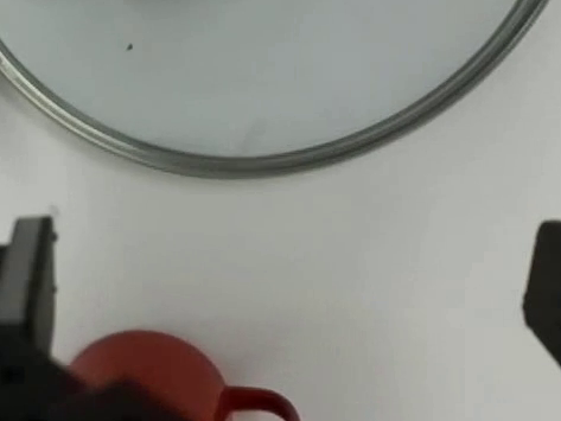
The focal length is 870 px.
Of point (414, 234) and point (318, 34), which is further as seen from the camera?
point (414, 234)

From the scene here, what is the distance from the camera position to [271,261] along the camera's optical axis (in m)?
0.384

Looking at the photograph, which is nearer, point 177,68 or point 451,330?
point 177,68

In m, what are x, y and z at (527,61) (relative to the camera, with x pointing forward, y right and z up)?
(0.357, 0.094, 0.059)

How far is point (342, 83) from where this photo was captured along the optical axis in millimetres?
355

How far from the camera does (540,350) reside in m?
0.408

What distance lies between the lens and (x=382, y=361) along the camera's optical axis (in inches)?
16.02

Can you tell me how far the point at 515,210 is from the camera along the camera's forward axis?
15.01 inches

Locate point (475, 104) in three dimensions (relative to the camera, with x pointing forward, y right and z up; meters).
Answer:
(0.362, 0.075, 0.043)

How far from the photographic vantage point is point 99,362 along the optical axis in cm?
37.0

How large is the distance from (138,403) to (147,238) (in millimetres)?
284

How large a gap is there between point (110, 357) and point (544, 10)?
0.221 metres

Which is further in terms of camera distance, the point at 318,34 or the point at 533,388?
the point at 533,388

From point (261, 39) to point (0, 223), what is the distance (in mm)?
139

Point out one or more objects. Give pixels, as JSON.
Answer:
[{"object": "red mug", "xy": [154, 368]}]

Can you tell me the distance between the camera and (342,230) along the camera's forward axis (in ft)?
1.249

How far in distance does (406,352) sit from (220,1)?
177mm

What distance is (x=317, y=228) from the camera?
0.380 metres
